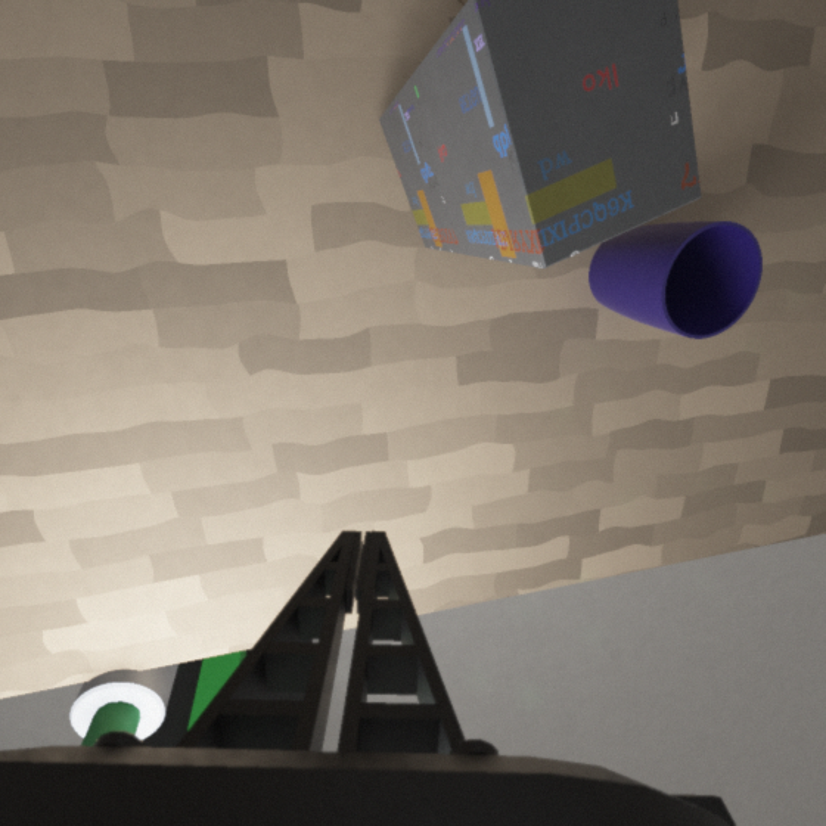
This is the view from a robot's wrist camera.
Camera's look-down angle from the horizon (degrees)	66
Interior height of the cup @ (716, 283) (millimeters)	111
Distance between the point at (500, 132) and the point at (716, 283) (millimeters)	316
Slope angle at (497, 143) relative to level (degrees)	90
